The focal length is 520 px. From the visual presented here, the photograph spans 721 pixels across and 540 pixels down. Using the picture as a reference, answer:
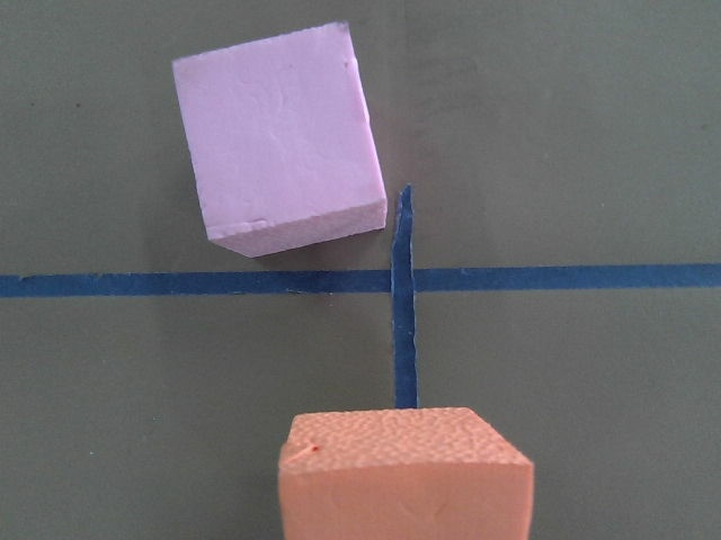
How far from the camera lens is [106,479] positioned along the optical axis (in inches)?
8.91

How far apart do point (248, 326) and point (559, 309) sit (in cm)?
13.5

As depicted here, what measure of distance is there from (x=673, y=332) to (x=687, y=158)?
77 mm

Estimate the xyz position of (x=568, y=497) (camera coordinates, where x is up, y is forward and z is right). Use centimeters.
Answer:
(-9.5, 22.0, 8.8)

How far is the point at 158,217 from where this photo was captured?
0.233m

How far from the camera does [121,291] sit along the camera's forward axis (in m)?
0.232

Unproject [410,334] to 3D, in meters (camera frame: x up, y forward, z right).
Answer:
(-0.027, 0.227, 0.022)

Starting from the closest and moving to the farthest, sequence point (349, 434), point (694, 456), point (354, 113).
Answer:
point (349, 434), point (354, 113), point (694, 456)

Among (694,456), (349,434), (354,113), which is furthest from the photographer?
(694,456)

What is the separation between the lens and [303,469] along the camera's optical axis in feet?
0.375

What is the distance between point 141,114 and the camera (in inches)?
9.32

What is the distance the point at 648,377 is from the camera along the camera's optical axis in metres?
0.223

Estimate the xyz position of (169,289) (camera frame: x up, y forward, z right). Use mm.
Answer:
(-8, 231, -85)

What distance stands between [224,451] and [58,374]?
82 millimetres

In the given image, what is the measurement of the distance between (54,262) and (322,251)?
120mm

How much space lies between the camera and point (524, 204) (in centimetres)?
22.9

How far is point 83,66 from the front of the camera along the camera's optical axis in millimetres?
239

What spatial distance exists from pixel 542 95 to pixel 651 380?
13.3 centimetres

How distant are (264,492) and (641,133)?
0.745 feet

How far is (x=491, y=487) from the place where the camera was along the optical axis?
0.115 m

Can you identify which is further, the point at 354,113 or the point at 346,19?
the point at 346,19

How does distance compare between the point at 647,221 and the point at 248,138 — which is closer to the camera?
the point at 248,138

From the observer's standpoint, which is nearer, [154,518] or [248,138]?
[248,138]
